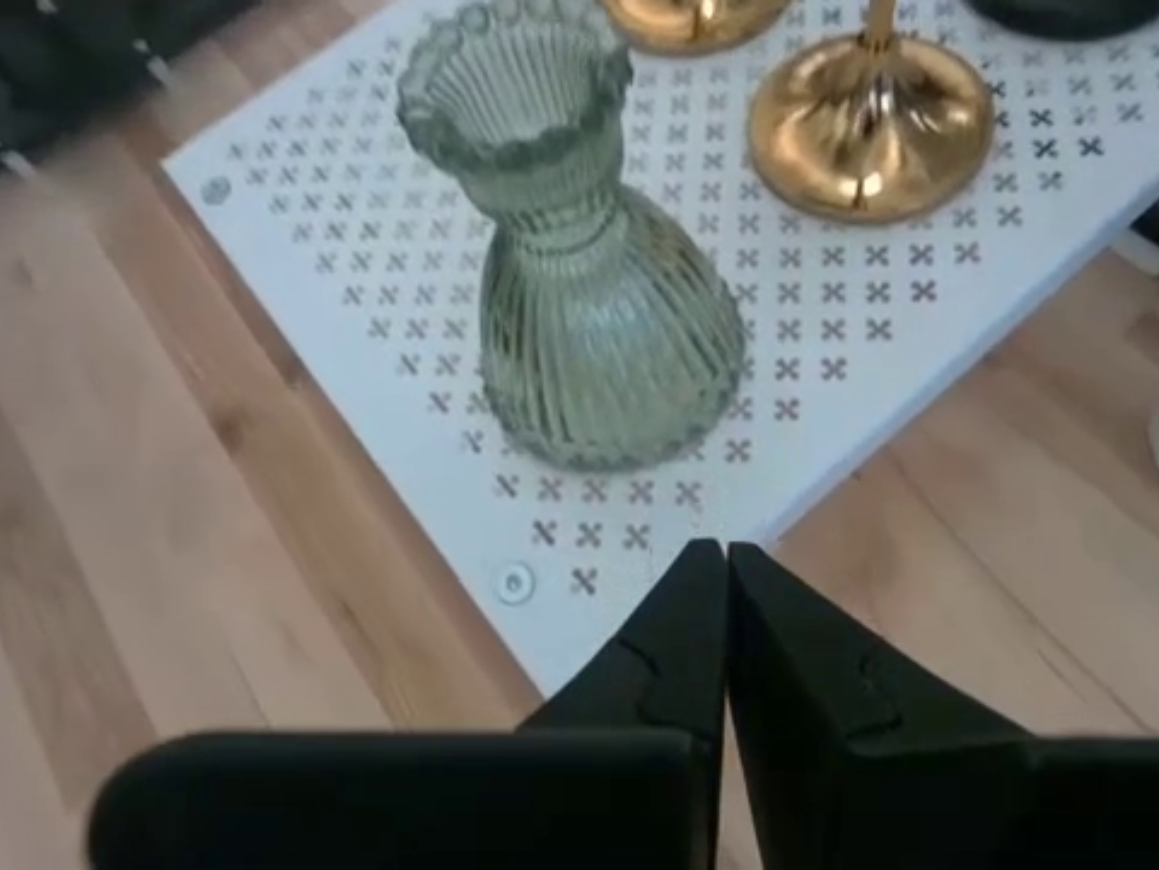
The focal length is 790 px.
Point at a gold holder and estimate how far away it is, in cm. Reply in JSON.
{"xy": [872, 109], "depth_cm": 20.3}
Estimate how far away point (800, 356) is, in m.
0.198
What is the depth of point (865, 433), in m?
0.187
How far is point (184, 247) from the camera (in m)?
0.459
